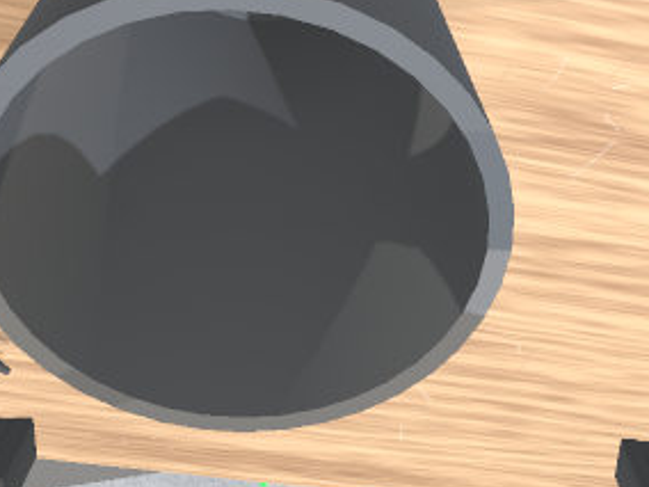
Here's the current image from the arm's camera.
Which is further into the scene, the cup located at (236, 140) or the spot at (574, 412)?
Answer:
spot at (574, 412)
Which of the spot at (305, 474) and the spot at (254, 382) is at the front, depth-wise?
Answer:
spot at (254, 382)
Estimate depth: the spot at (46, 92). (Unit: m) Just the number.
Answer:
0.15
